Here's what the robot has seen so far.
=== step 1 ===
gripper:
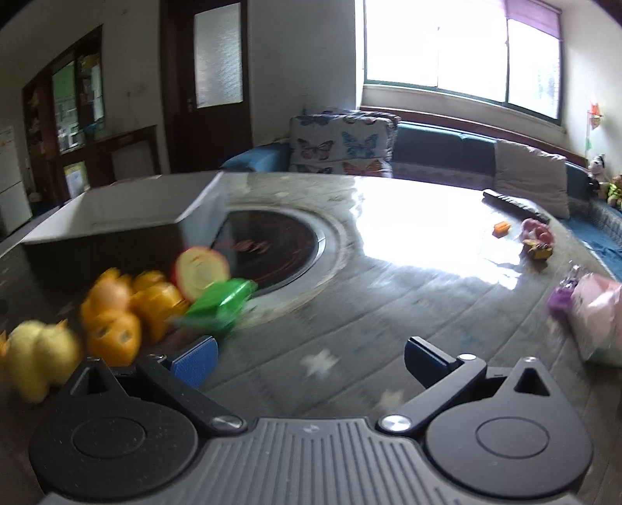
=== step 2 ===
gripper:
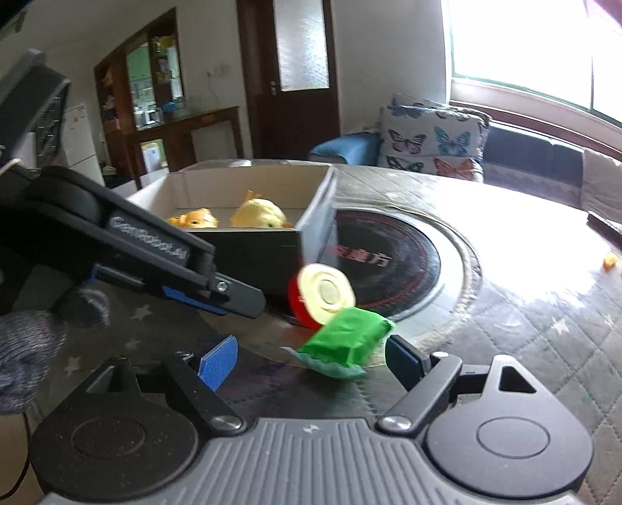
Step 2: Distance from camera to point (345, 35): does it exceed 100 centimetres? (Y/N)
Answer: Y.
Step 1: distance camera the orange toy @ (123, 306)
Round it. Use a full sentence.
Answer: Along the camera's viewing axis, the orange toy @ (123, 306) is 22 centimetres out.
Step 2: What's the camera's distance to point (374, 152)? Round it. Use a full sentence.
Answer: Point (374, 152) has a depth from the camera of 155 centimetres.
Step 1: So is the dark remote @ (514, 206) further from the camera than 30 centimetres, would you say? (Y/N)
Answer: Y.
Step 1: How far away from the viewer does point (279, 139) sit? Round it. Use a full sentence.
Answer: Measured from the camera, point (279, 139) is 184 centimetres away.
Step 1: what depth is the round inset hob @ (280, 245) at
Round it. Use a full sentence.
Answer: The round inset hob @ (280, 245) is at a depth of 40 centimetres.
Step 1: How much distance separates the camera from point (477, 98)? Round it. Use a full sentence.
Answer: The range from the camera to point (477, 98) is 201 centimetres.
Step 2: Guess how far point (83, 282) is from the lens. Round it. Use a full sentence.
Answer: Looking through the camera, point (83, 282) is about 11 centimetres away.
